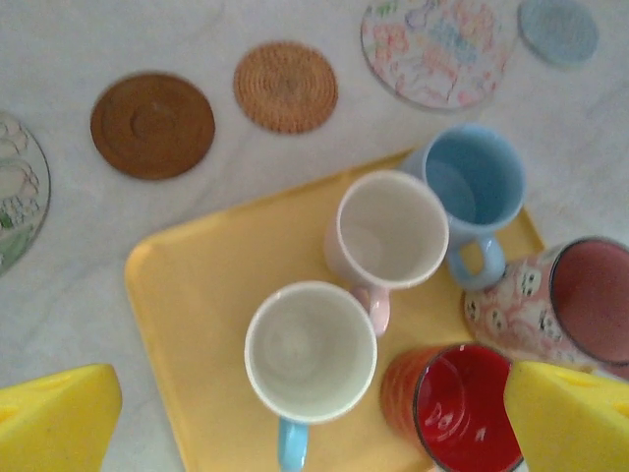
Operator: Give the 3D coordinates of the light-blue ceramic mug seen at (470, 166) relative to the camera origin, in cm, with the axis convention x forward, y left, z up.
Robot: (36.4, -15.3, 6.7)
